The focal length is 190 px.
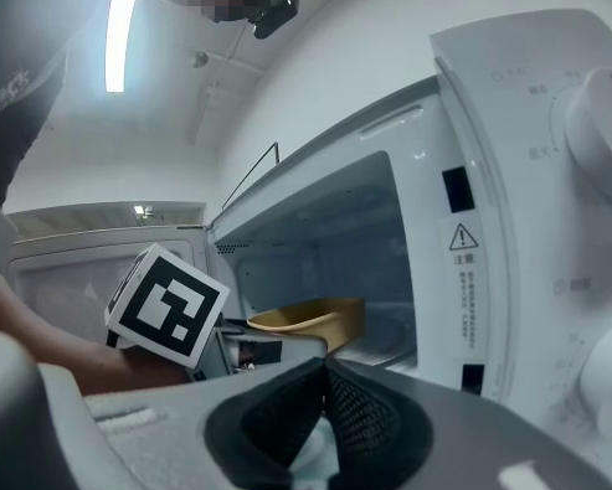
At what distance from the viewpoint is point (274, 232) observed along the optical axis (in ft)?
1.157

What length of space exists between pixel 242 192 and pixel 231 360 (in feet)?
0.575

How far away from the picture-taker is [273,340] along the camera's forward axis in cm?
14.8

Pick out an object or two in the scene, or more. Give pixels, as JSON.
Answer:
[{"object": "control panel", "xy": [512, 272]}, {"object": "container", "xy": [306, 315]}]

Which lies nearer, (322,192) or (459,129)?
(459,129)

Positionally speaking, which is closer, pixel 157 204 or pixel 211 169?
pixel 157 204

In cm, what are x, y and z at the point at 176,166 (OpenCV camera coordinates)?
(-198.0, -122.5, 254.2)

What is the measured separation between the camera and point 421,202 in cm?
9.0

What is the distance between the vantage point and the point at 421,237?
0.091m

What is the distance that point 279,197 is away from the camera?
173 mm

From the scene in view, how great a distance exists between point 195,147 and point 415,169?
3591mm

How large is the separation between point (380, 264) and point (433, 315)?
1.027 feet

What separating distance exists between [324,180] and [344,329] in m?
0.168

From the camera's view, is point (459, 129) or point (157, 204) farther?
point (157, 204)

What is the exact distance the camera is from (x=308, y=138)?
1.176 meters

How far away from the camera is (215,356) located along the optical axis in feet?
0.400

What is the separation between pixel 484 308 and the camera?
0.065m

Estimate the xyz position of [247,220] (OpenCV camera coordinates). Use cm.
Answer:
(-6.8, -2.9, 21.5)
